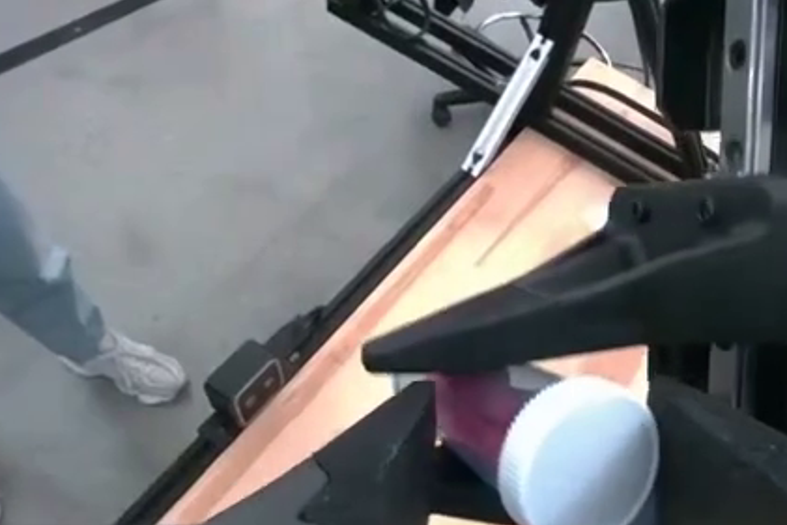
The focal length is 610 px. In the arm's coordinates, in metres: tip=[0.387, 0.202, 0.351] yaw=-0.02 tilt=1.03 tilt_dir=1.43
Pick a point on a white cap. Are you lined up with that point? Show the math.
White cap: pixel (580, 458)
Spot straight below the gripper: (543, 404)
Error right in the image ~ 0.001 m
Error up in the image ~ -0.014 m
Image right, in the arm's axes = (cos(yaw), sin(yaw)) = (cos(-0.02), sin(-0.02)) = (1.000, -0.020)
Image up, in the arm's axes = (-sin(yaw), cos(yaw)) = (0.020, 1.000)
Move = error right * image right + error up * image up = 0.001 * (1.000, -0.020) + (-0.014) * (0.020, 1.000) = (0.001, -0.014) m
New position = tip + move = (0.387, 0.202) + (0.001, -0.014) = (0.388, 0.188) m
Length of the move = sqrt(0.001**2 + (-0.014)**2) = 0.014 m
Lined up (within 0.02 m)? 0.014 < 0.02, so yes
